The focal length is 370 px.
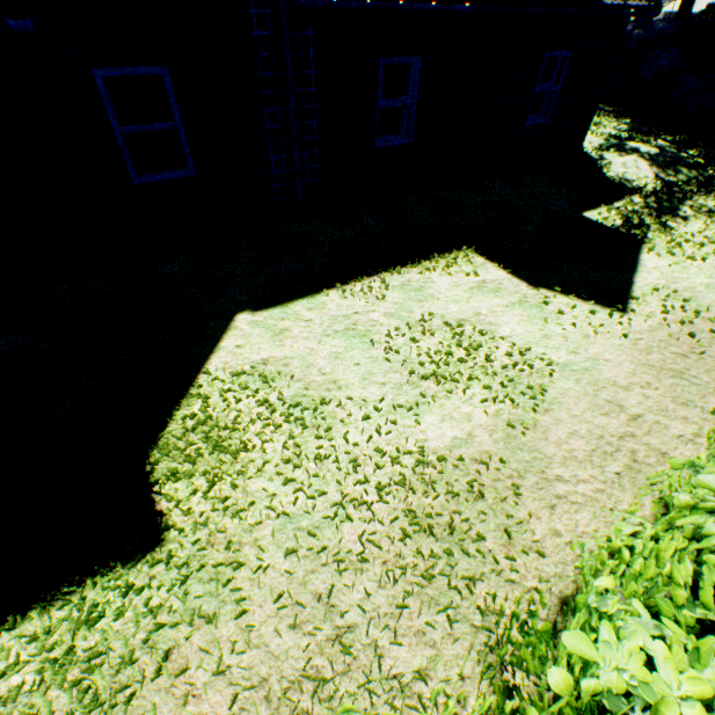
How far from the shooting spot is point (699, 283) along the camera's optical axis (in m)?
6.61

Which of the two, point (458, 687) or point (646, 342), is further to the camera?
point (646, 342)

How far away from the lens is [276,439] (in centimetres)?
401

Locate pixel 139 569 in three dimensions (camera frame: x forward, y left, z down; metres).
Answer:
(3.04, 1.78, 1.73)

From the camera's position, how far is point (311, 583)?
3.06m

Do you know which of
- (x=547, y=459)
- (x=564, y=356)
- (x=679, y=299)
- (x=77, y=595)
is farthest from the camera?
(x=679, y=299)

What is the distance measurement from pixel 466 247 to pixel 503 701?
6.79 m

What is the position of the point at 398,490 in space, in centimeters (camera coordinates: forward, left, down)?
(362, -39, 131)

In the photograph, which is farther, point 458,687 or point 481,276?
point 481,276

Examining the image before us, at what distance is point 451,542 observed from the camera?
3.29m

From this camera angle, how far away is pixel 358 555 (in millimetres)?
3212

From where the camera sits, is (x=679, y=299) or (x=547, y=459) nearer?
(x=547, y=459)

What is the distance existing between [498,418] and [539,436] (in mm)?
460

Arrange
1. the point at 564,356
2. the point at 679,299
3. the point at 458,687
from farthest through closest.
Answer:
the point at 679,299 → the point at 564,356 → the point at 458,687

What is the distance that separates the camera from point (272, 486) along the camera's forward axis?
12.0 feet

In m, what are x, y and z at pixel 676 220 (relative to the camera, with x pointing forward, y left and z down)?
(8.57, -7.39, -3.16)

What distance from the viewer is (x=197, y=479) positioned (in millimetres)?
3695

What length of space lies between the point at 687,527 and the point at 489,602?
1.71 meters

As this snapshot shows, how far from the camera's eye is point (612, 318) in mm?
5804

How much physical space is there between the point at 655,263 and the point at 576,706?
303 inches

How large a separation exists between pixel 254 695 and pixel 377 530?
143 centimetres

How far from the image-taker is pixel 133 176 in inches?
251

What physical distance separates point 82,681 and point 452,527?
9.64ft
